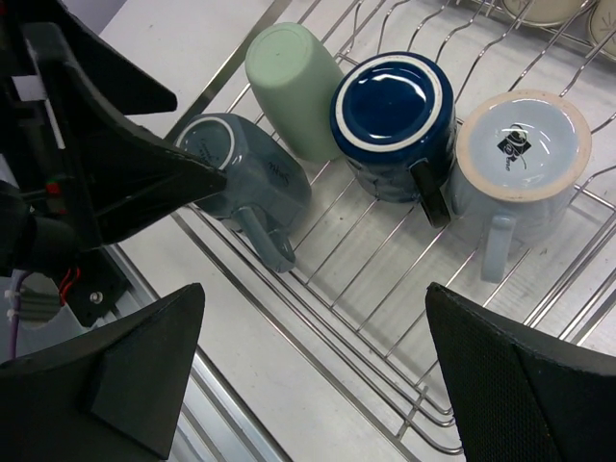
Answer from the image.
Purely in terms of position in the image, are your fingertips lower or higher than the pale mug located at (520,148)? lower
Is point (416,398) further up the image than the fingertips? no
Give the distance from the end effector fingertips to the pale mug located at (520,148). roughly 14.7 cm
